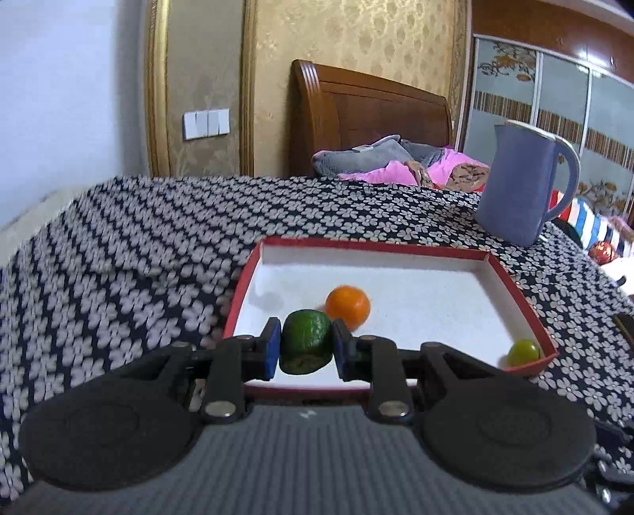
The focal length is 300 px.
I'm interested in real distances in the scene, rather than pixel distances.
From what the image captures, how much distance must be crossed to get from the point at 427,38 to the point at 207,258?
2.38 metres

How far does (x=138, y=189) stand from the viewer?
0.57 meters

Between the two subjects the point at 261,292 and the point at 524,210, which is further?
the point at 524,210

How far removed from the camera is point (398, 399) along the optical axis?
63mm

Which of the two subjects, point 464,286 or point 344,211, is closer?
point 464,286

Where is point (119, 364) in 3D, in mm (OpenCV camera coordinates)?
(-173, 103, 217)

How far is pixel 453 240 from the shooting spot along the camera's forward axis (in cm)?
46.4

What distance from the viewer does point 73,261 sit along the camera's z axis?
33.9 cm

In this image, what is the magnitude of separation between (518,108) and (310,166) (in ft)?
9.66

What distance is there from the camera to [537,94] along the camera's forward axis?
2156mm

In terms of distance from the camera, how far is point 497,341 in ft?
0.88

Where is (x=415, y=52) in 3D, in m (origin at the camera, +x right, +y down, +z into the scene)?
(0.785, -1.449, 1.674)

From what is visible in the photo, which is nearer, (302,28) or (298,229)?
(298,229)

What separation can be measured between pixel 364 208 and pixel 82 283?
48.4 centimetres

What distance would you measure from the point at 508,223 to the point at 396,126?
1.36m

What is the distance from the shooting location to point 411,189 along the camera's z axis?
0.66 metres

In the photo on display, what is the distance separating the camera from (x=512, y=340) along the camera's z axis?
0.877 feet

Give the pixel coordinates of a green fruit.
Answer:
(306, 342)
